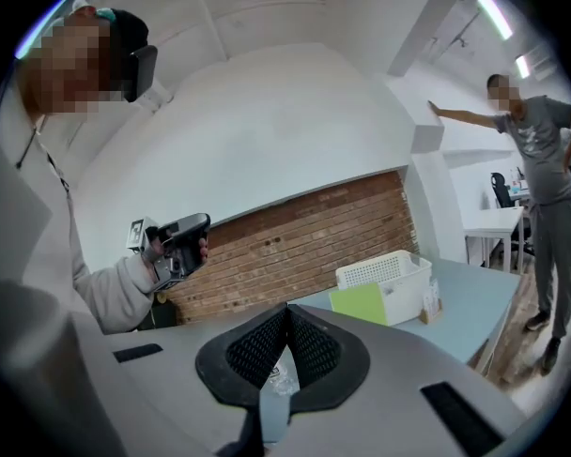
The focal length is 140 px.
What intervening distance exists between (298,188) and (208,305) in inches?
43.35

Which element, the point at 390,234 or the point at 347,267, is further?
the point at 390,234

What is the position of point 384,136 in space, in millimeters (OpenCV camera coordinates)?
(708, -670, 800)

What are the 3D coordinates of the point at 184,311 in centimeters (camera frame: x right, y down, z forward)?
(-87.6, 70.6, 96.2)

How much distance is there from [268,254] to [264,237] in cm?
11.8

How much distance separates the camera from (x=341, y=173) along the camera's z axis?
31.79 inches

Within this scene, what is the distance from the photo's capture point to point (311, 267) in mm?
941

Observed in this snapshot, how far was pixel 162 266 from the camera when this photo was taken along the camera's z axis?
0.718 ft

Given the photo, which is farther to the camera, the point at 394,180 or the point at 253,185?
the point at 394,180

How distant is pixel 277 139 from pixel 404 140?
89.1 cm

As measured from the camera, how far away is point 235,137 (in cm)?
83.1

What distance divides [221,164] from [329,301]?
1090 mm

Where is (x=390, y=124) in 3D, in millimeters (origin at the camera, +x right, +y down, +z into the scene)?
(791, -804, 797)

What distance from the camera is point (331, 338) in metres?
0.058

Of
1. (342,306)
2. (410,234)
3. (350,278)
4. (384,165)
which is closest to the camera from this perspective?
(342,306)

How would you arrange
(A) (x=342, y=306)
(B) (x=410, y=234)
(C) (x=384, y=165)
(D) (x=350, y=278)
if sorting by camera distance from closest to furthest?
(A) (x=342, y=306) → (D) (x=350, y=278) → (C) (x=384, y=165) → (B) (x=410, y=234)

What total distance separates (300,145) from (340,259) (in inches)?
31.32

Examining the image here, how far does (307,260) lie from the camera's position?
3.093 ft

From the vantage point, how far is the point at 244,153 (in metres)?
0.826

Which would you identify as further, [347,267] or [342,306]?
[347,267]

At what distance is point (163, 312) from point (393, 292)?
1545 mm

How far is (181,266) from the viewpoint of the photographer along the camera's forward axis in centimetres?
26.1

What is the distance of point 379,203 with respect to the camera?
93.6cm
